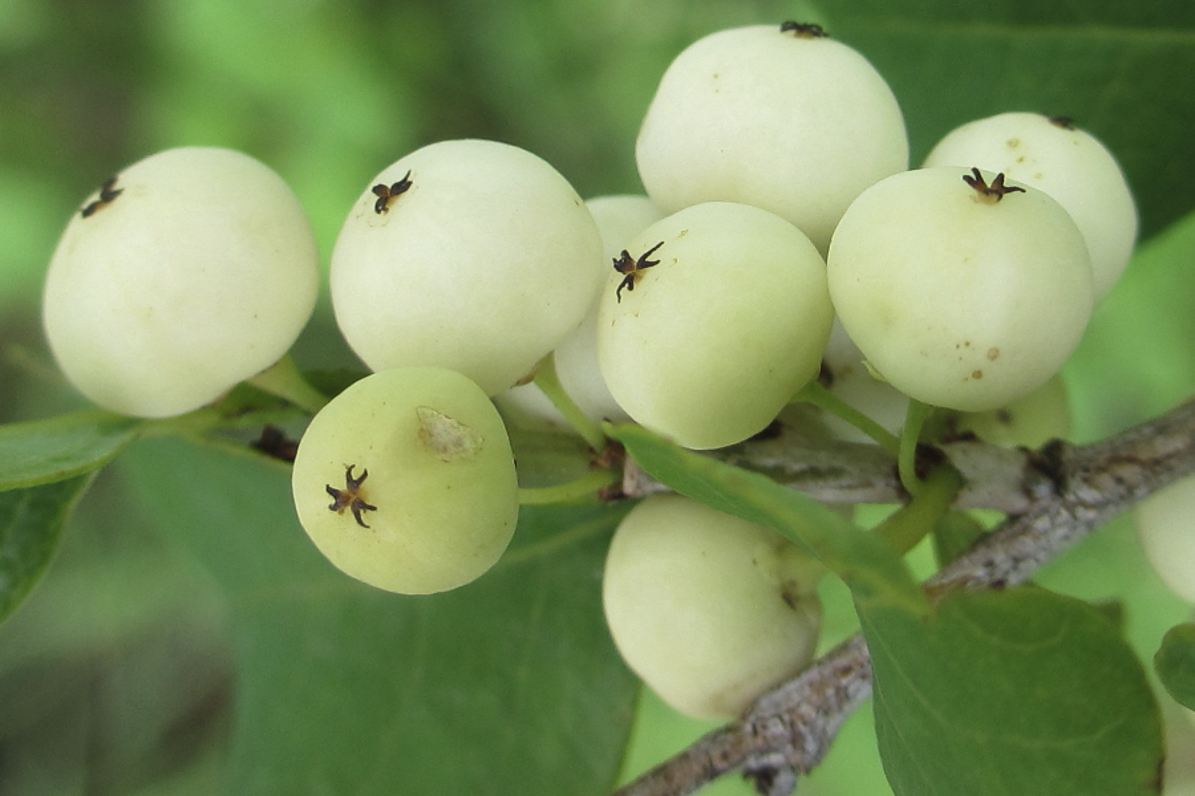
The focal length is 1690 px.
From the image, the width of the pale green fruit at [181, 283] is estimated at 10 millimeters.
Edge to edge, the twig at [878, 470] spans 2 millimeters.
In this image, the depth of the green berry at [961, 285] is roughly 59 millimeters.
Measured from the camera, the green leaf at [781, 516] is 54 millimeters away.
